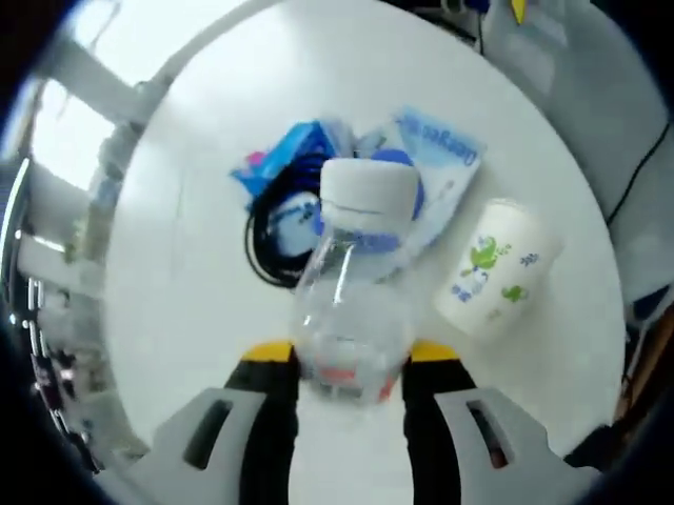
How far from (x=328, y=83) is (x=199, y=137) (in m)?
0.296

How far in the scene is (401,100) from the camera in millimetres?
226

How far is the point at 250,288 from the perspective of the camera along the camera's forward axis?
0.221m

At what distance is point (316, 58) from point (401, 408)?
0.531 metres

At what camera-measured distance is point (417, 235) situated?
174 mm

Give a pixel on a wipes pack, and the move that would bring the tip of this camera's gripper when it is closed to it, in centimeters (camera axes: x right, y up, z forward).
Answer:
[443, 169], offset (8.9, 11.9, 5.3)

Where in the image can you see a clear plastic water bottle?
(349, 306)

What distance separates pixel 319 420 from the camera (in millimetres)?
165

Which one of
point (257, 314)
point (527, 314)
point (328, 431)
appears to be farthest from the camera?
point (257, 314)

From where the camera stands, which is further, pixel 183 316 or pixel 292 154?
pixel 183 316

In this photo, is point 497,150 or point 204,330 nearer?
point 497,150

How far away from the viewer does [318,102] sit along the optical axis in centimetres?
26.4

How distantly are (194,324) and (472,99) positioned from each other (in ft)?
1.515

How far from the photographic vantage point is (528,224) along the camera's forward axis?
0.322ft

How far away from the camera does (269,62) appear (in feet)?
1.199

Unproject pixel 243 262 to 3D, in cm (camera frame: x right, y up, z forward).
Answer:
(-11.5, -1.7, 23.2)

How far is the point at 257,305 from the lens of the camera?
214 millimetres

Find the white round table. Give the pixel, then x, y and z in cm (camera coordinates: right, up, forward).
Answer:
(190, 315), at (-21.5, -9.4, 24.3)

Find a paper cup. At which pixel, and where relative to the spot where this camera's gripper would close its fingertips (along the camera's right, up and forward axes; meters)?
(491, 267), offset (0.086, 0.039, -0.015)

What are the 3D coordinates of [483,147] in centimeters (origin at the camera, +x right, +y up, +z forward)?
(14.1, 10.2, 18.1)

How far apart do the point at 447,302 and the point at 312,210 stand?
5.56 inches

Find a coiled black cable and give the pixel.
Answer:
(268, 243)
